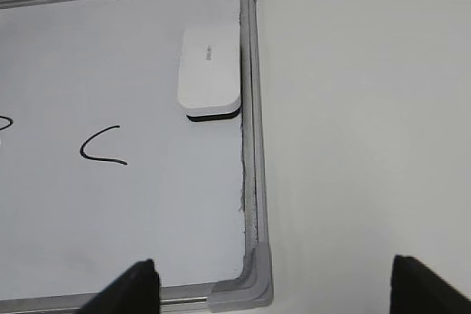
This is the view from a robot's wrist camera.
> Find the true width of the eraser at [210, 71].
Approximately 6.3 cm.
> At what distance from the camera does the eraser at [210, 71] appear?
Depth: 43.8 cm.
